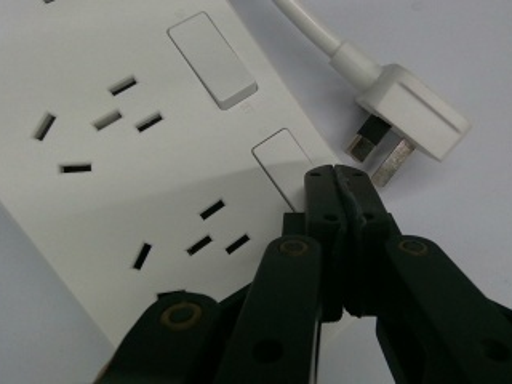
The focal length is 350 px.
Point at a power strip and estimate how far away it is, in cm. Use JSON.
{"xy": [148, 144], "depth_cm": 10.1}
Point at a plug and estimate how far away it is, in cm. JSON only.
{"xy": [408, 111], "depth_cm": 11.4}
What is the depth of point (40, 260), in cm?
11.1
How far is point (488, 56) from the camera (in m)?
0.165
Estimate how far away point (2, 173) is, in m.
0.091
